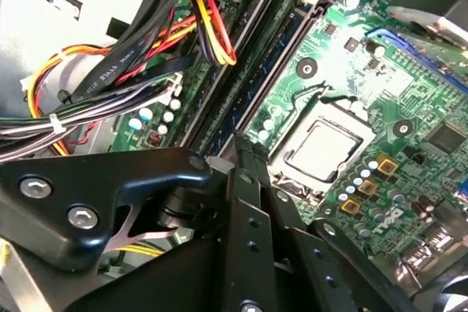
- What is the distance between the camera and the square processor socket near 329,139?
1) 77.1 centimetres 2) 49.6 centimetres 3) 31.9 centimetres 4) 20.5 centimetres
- 4
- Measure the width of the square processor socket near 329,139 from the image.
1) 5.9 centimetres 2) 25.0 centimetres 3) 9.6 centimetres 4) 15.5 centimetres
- 1
